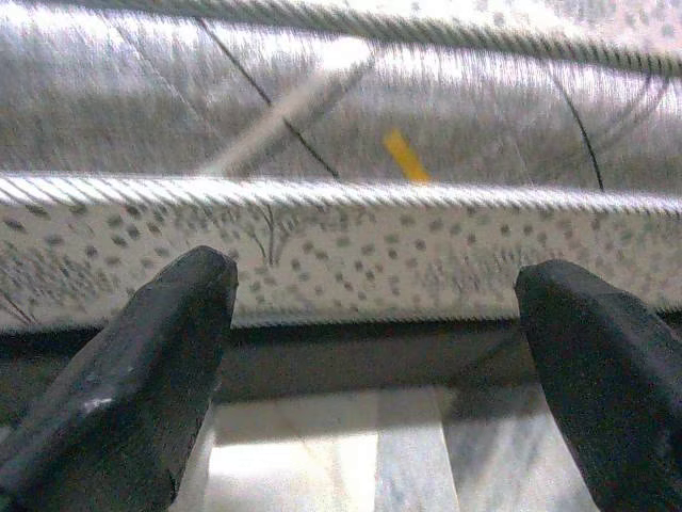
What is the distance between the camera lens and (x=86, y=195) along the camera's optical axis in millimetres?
174

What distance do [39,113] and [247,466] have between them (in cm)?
40.1

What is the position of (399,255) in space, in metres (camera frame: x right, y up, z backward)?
(0.032, -0.002, -0.237)

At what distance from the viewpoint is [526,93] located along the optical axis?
18.3cm

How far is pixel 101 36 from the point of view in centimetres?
14.6

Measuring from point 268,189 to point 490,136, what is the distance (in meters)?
0.100

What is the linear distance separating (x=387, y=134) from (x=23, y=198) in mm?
147

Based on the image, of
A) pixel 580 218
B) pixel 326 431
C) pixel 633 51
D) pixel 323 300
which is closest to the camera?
pixel 633 51

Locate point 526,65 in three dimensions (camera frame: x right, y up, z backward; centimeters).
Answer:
(7.7, 7.7, -17.9)

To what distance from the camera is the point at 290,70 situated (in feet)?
0.526

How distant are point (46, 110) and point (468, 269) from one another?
8.64 inches

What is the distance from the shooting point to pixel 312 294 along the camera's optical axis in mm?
259

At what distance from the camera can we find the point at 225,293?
9.2cm

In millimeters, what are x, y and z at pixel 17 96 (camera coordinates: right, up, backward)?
(-112, 54, -149)

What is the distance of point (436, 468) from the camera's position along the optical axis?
48.9 cm

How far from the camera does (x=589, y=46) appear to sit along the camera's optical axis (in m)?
0.185

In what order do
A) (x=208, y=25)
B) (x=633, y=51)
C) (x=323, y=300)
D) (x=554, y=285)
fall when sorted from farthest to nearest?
1. (x=323, y=300)
2. (x=633, y=51)
3. (x=208, y=25)
4. (x=554, y=285)

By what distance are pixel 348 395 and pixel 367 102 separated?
1.306 ft

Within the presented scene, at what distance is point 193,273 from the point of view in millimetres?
80

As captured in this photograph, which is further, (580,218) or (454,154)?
(580,218)

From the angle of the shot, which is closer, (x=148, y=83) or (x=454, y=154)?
(x=148, y=83)

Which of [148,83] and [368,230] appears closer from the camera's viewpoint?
[148,83]

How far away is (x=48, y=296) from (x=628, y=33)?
0.307 meters
